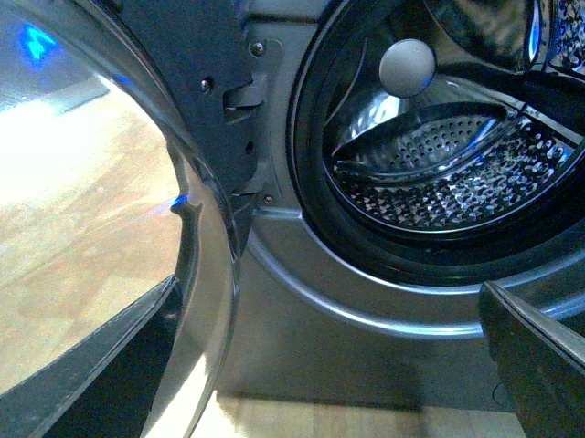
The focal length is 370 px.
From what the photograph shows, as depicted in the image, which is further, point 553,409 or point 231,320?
point 231,320

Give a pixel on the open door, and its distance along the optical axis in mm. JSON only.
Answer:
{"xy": [184, 55], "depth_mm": 221}

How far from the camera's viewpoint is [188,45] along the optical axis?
22.3 centimetres

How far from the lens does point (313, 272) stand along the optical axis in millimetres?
453

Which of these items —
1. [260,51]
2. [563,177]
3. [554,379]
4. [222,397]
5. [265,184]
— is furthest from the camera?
[222,397]

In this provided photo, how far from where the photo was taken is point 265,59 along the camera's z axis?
30.9cm

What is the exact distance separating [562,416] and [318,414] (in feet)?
2.01

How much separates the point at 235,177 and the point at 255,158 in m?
0.04

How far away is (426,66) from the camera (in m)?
0.71

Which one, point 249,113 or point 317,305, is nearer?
point 249,113

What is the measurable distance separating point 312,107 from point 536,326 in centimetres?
28.6

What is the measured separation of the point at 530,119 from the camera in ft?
2.06

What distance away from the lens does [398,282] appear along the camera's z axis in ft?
1.54

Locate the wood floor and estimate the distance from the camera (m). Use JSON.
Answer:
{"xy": [74, 210], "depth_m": 0.215}

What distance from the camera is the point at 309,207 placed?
40.2 cm

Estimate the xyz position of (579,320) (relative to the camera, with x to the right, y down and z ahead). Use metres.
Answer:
(0.371, 0.125, 0.466)

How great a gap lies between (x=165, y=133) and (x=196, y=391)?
0.17 metres

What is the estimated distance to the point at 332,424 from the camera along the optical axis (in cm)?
60.2

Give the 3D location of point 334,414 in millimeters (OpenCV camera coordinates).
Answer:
(71, 323, 613)
